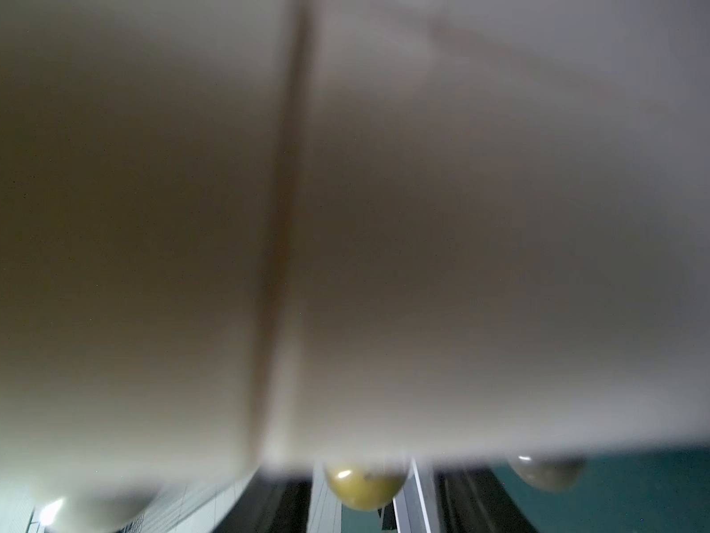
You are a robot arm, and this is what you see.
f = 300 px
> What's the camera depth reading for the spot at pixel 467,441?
Approximately 10.0cm.
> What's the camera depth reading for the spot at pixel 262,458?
Approximately 10.0cm.
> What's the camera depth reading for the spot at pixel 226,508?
Approximately 58.3cm.
